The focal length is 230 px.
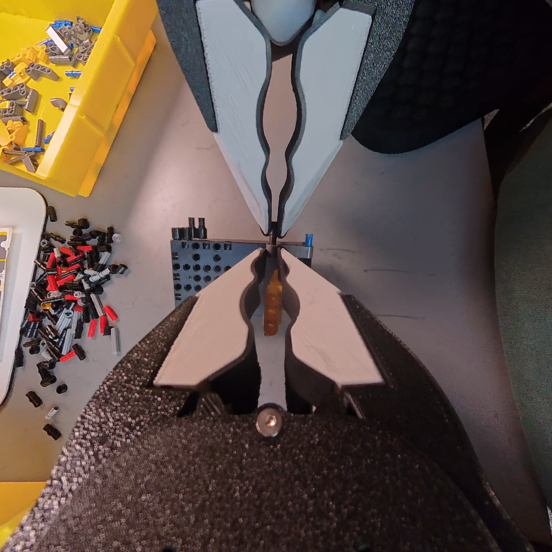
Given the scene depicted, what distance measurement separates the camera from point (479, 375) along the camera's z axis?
0.174m

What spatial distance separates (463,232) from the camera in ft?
0.619

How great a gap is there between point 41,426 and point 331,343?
0.292 meters

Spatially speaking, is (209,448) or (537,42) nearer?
(209,448)

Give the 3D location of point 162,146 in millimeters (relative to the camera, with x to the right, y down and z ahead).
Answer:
(-115, -132, 236)

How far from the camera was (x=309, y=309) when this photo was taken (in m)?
0.090

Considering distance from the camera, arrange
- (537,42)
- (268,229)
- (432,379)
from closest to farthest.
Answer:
(432,379), (268,229), (537,42)

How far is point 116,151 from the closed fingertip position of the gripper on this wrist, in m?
0.221

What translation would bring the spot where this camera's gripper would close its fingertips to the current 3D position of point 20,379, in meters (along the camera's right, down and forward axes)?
(-0.243, 0.113, 0.067)

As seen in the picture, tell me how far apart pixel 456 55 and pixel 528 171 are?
4.57 inches

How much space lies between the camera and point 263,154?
0.375 feet

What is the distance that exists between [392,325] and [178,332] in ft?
0.550

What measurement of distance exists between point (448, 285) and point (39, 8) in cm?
51.6

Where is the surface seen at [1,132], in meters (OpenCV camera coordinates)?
(-0.297, -0.155, 0.250)

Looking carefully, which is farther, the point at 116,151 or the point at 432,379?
the point at 116,151

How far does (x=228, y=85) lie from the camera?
0.319 ft

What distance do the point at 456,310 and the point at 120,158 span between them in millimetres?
342

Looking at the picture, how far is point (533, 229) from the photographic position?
0.143m

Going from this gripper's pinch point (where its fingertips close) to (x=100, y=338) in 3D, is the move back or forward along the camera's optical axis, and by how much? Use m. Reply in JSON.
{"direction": "forward", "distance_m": 0.064}

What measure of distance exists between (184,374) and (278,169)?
0.200 metres

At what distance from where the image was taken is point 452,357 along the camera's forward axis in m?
0.178

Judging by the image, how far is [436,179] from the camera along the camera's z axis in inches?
7.76

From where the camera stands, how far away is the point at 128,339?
0.698 feet

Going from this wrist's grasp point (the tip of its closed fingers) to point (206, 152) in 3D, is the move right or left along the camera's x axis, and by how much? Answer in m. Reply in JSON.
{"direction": "left", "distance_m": 0.068}

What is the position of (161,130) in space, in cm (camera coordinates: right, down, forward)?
(-11.7, -14.9, 23.8)

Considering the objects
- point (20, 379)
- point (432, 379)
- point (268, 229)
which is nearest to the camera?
point (432, 379)

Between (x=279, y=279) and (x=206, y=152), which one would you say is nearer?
(x=279, y=279)
